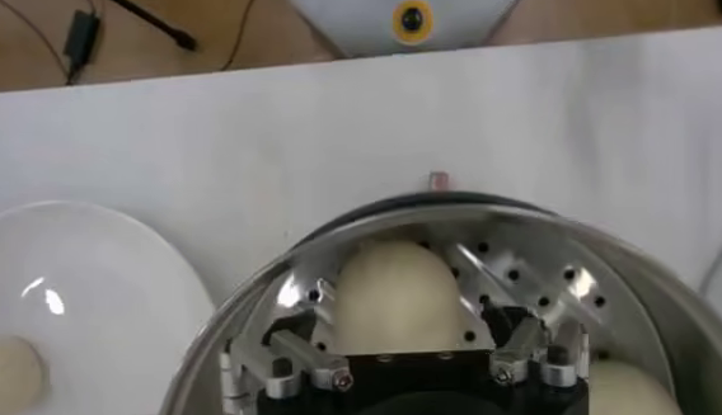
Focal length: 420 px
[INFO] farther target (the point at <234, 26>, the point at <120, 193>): point at <234, 26>
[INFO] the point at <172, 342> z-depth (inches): 17
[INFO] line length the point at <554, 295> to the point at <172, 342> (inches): 14
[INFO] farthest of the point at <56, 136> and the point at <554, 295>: point at <56, 136>
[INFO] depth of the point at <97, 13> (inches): 51
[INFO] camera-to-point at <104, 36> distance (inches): 51
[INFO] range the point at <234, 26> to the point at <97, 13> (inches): 17
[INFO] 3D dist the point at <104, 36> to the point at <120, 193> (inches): 46
